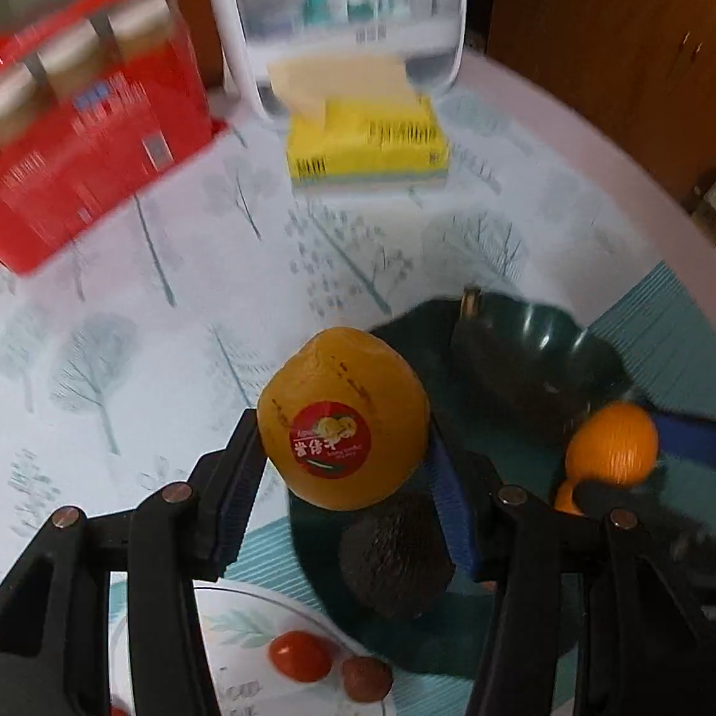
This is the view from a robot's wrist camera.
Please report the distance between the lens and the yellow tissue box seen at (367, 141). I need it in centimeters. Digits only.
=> 28.9
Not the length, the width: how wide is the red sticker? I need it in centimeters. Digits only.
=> 1.9
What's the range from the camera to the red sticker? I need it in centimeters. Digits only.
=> 8.6
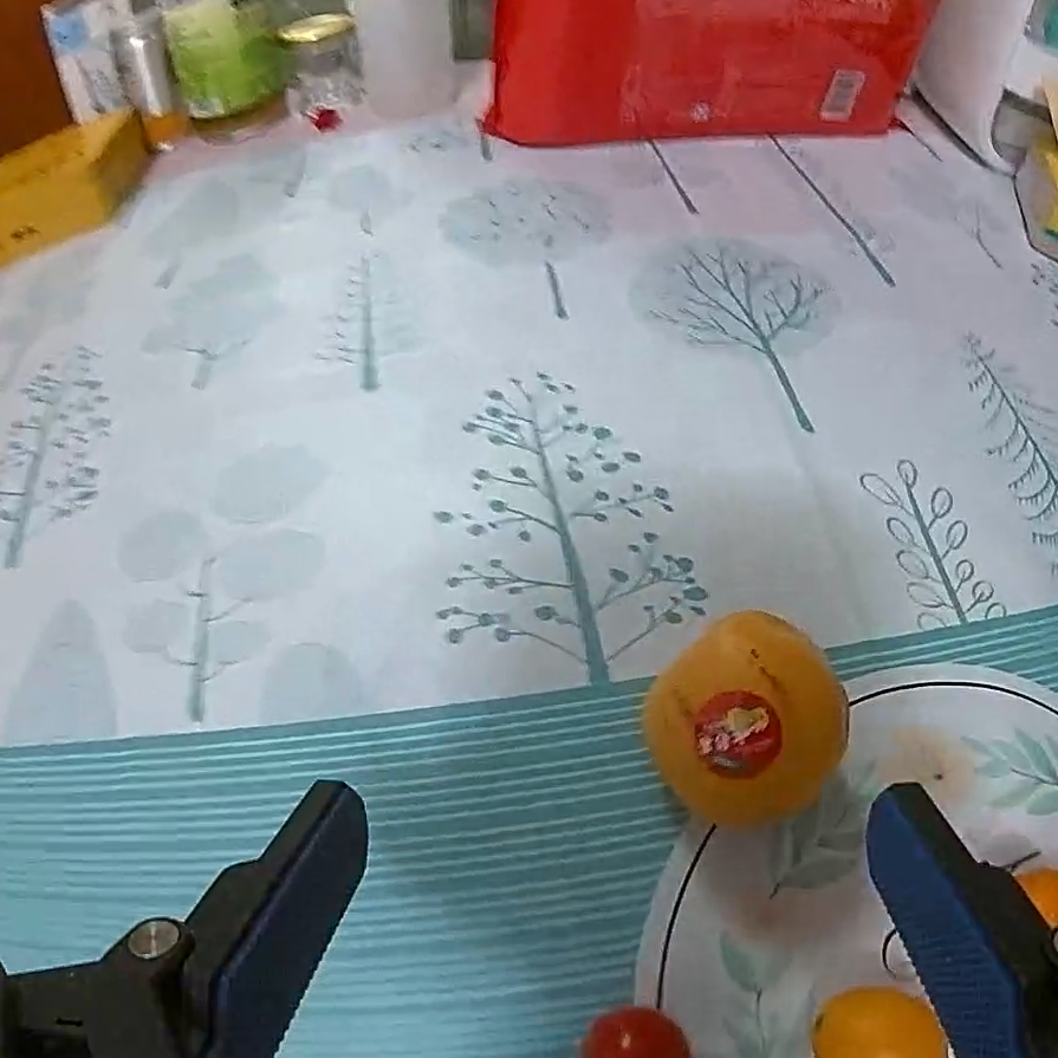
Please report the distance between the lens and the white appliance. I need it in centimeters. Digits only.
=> 36.6
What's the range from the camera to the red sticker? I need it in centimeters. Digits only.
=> 15.9
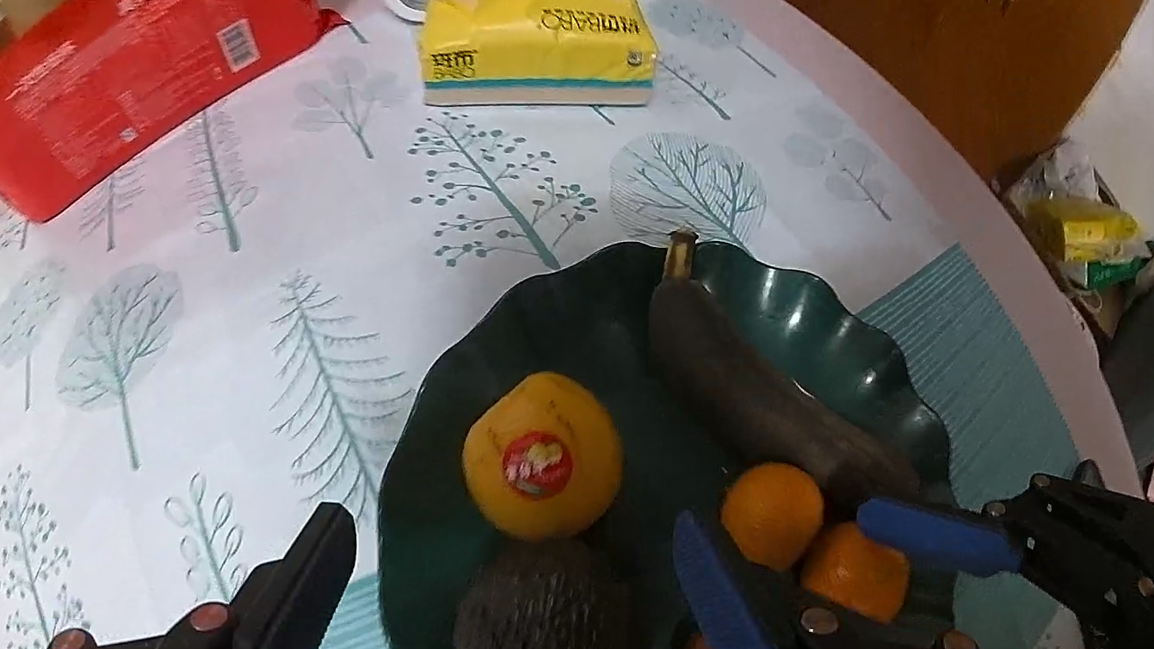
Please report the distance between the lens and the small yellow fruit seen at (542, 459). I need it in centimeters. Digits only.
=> 15.0
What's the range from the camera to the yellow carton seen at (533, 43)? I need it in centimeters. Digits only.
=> 24.9
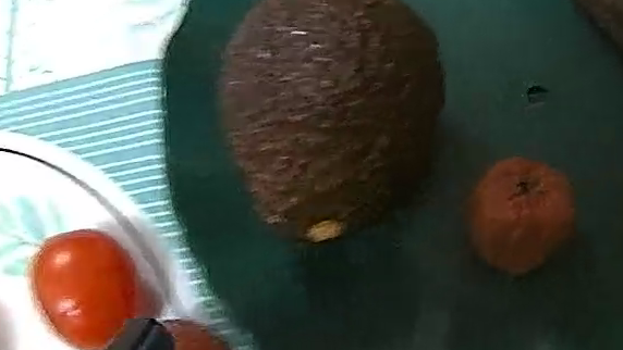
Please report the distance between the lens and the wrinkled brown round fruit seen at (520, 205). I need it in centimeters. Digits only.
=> 17.4
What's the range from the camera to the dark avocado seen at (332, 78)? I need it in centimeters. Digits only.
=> 15.7
